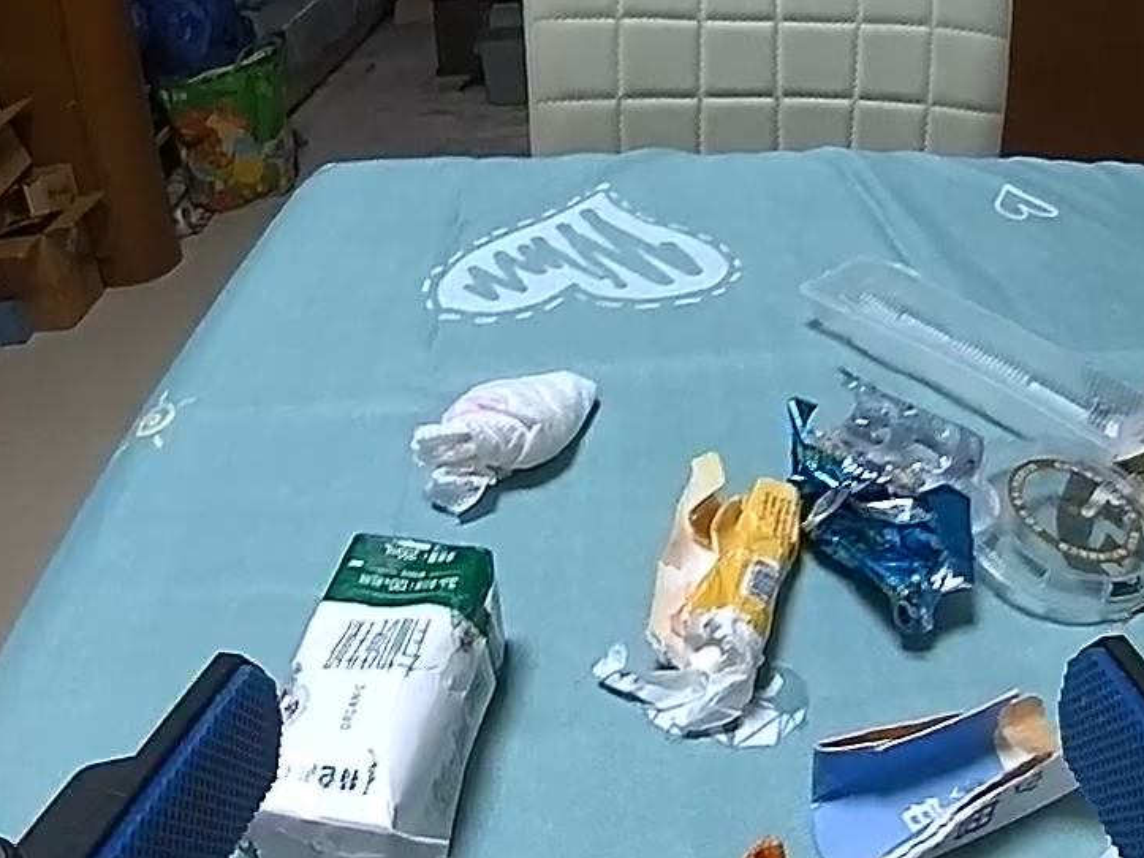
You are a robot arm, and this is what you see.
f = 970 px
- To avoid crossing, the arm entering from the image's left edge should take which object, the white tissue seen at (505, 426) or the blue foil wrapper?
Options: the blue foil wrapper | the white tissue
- the white tissue
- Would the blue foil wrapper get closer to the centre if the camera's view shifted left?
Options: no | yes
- no
